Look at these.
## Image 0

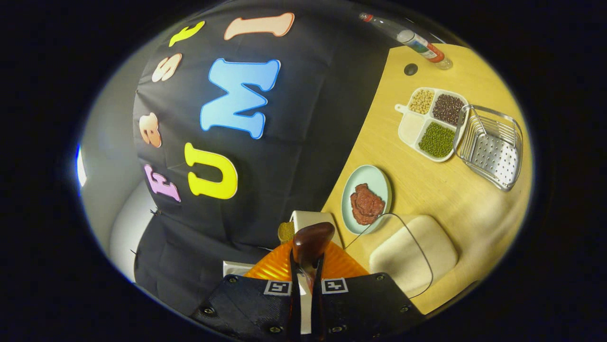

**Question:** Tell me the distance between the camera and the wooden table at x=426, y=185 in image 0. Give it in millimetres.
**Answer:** 216

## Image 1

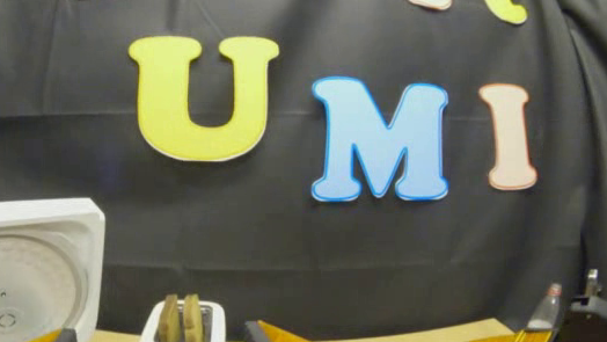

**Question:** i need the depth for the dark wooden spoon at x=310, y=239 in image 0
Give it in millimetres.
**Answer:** 89

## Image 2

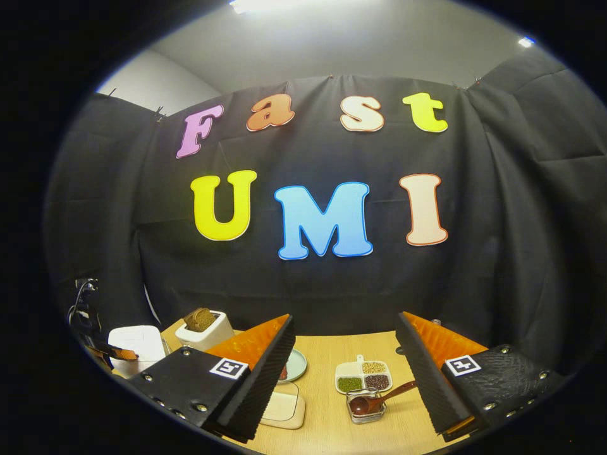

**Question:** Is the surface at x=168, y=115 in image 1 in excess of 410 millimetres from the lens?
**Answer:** Yep

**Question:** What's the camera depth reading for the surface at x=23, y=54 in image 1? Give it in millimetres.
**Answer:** 710

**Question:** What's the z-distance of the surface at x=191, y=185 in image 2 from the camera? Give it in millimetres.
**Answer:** 787

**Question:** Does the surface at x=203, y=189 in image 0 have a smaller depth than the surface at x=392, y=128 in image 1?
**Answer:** Yep

